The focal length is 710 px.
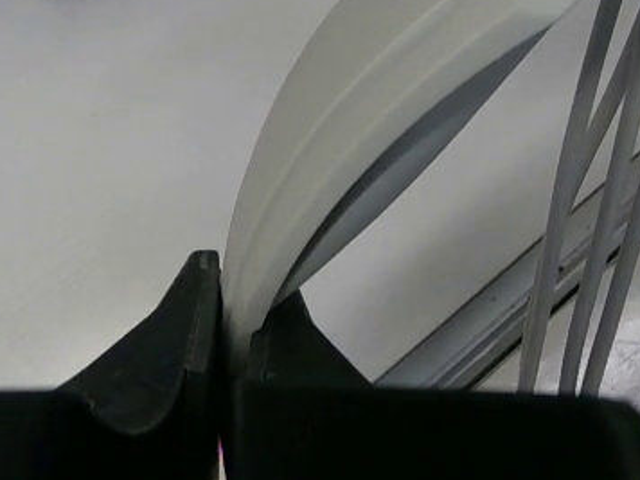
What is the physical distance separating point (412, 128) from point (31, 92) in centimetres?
44.0

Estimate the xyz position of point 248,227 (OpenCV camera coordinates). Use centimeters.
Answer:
(-1.1, -0.2, 10.6)

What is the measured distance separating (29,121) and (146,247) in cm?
12.1

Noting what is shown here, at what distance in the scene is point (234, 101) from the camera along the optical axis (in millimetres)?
491

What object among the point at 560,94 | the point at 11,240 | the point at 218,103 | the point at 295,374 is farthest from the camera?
the point at 560,94

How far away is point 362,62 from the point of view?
0.097 m

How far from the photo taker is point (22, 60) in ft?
1.562

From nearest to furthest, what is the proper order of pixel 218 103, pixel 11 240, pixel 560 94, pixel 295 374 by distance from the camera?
1. pixel 295 374
2. pixel 11 240
3. pixel 218 103
4. pixel 560 94

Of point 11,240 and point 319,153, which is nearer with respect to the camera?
point 319,153

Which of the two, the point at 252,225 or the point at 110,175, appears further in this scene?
the point at 110,175

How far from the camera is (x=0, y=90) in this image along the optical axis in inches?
18.47

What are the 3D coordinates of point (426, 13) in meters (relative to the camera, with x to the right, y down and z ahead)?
(0.014, -0.030, 0.091)

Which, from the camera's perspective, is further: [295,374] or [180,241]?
[180,241]

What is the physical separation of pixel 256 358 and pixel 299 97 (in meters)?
0.040

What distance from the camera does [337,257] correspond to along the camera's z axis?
0.477m

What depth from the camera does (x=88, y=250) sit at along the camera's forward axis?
1.492 ft

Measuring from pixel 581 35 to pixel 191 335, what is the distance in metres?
0.520

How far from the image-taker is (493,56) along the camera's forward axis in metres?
0.090

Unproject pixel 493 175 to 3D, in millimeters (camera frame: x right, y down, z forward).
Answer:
(122, -46, 506)

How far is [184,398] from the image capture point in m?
0.079

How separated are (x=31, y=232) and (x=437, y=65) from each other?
41.6 centimetres

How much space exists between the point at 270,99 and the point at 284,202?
0.408 m

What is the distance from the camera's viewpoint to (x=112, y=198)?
1.523ft
